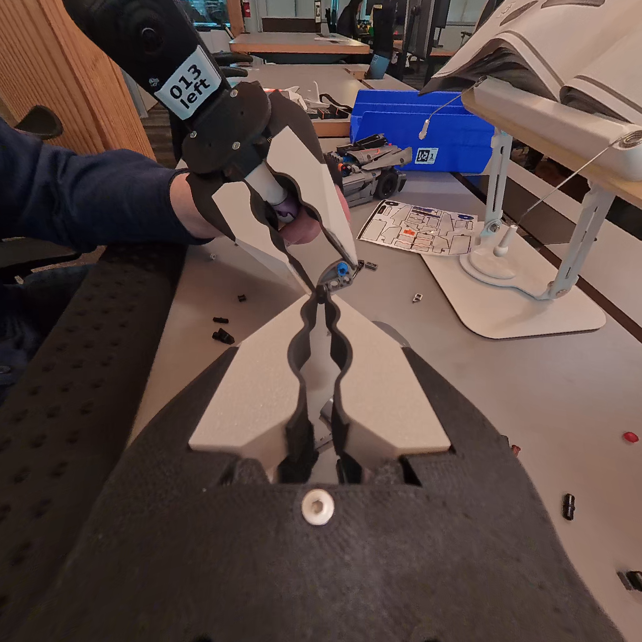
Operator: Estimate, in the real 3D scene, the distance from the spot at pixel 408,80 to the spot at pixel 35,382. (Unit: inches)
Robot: 215.1 inches
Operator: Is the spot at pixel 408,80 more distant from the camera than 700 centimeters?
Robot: no
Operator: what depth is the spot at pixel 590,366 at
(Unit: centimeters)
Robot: 26.6 centimeters
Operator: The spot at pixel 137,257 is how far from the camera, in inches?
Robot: 13.2 inches
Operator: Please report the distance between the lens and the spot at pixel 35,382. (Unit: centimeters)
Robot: 22.2 centimeters
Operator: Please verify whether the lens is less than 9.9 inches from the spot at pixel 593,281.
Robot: no
